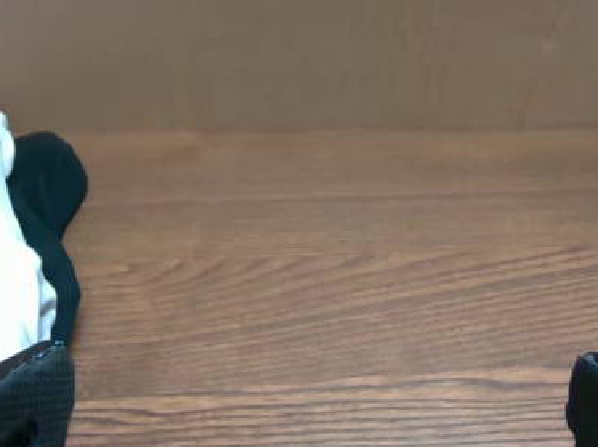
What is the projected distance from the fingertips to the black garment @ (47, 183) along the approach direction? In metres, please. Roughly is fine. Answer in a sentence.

Counting only the direction the gripper points, the black garment @ (47, 183) is ahead of the jaw tips by 0.33 m.

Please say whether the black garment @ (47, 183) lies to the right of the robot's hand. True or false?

False.

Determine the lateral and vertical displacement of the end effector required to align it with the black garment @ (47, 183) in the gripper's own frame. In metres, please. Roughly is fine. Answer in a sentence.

It's 0.24 m left and 0.12 m down in the gripper's frame.

